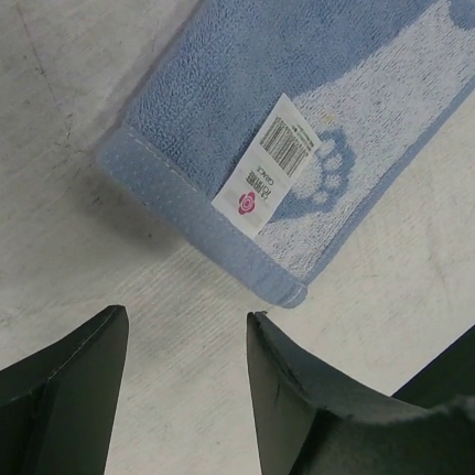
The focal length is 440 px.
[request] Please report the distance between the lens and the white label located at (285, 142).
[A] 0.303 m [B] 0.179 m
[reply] [B] 0.179 m
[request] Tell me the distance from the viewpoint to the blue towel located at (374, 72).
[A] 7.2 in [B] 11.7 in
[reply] [A] 7.2 in
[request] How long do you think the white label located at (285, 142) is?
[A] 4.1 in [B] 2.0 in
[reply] [B] 2.0 in
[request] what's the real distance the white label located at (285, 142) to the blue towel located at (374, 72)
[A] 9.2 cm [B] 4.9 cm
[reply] [B] 4.9 cm
